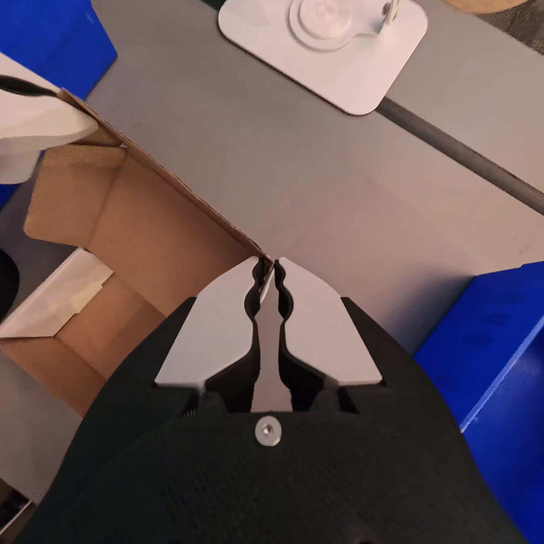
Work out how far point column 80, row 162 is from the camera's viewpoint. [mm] 155mm from the camera.
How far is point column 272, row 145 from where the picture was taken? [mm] 275mm from the camera.
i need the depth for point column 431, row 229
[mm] Estimated at 270mm.
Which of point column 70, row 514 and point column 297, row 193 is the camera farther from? Farther: point column 297, row 193
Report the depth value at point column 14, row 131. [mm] About 111mm from the camera.
